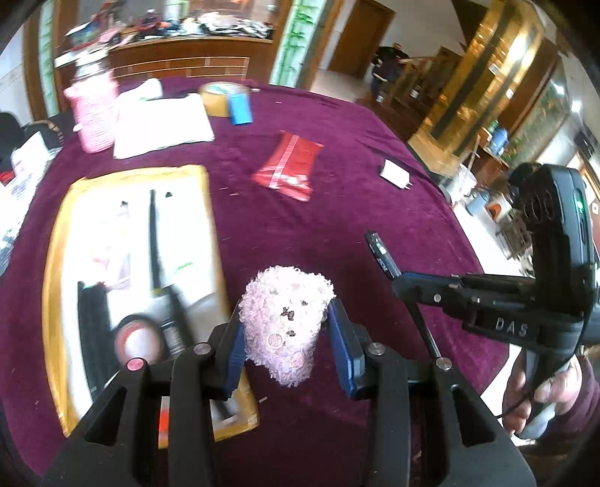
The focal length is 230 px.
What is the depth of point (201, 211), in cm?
25.6
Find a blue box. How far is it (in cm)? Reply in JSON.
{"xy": [240, 109], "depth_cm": 39.1}
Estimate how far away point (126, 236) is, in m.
0.214
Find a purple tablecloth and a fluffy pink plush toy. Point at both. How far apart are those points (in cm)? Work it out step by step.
Purple tablecloth: at (338, 210), depth ≈ 34.7 cm
Fluffy pink plush toy: at (286, 322), depth ≈ 10.0 cm
Gap across the image ≈ 11.8 cm
Depth gap = 34.7 - 10.0 = 24.7 cm
Total distance = √(gap across the image² + depth gap²) = √(11.8² + 24.7²) = 27.4 cm
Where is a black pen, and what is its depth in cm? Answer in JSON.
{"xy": [381, 255], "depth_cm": 17.5}
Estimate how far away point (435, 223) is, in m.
0.414
